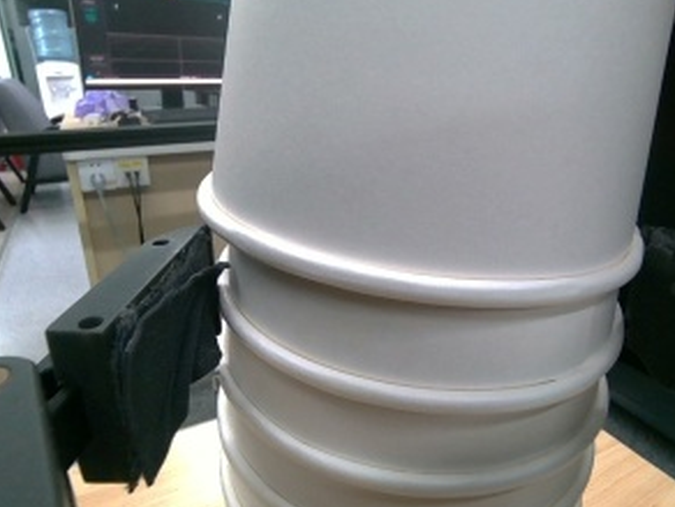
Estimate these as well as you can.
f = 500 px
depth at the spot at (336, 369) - 7 cm.
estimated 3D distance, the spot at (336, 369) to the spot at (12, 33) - 454 cm.
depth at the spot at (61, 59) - 368 cm.
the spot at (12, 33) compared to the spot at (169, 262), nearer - The spot at (169, 262).
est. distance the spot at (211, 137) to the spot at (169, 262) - 108 cm.
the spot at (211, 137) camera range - 110 cm.
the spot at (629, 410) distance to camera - 124 cm.
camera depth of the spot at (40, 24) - 361 cm.
